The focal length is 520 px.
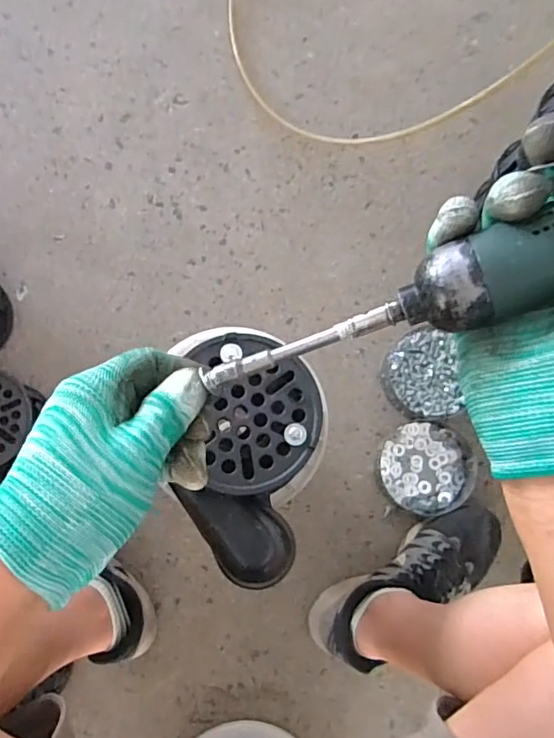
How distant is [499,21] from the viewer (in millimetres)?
907

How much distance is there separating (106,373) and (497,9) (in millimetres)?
959

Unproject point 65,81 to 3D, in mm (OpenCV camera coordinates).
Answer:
(-322, -430, 818)

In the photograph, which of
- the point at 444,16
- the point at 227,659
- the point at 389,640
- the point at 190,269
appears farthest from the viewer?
the point at 444,16

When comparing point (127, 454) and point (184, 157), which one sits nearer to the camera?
point (127, 454)

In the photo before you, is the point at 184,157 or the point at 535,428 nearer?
the point at 535,428

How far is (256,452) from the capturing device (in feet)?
1.425

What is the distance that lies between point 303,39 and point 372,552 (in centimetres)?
78.7

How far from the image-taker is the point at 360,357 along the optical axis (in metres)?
0.780

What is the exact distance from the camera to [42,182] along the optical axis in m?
0.788

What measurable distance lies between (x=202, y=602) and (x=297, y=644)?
14.3 cm

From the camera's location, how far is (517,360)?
0.237 m

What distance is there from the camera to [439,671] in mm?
450

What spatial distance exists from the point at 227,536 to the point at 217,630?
1.023ft

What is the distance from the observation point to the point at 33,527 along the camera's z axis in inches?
8.39

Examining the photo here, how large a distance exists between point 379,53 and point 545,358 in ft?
2.685

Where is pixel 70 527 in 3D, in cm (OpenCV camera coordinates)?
(-9.0, 7.0, 21.8)

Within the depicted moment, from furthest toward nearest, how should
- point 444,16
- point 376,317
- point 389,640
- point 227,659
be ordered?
1. point 444,16
2. point 227,659
3. point 389,640
4. point 376,317

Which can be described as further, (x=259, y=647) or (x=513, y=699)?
(x=259, y=647)

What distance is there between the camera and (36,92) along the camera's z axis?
0.810 m

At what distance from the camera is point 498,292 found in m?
0.235

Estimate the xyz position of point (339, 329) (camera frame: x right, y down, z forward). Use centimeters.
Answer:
(3.0, -1.8, 26.3)

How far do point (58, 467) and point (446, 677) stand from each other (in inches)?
15.65
